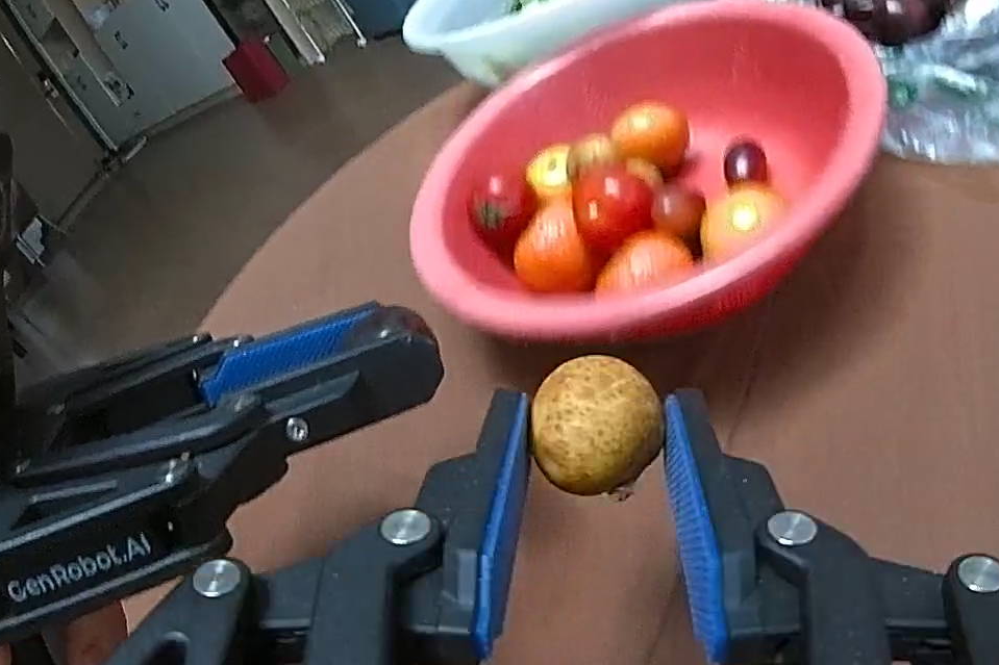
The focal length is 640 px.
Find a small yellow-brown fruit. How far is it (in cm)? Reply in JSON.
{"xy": [595, 418], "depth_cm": 11.2}
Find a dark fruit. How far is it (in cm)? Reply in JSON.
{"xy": [746, 160], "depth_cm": 26.1}
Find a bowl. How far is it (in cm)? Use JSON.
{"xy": [787, 76], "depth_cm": 26.7}
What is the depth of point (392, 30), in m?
2.485
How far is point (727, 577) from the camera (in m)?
0.070
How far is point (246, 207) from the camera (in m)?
1.980
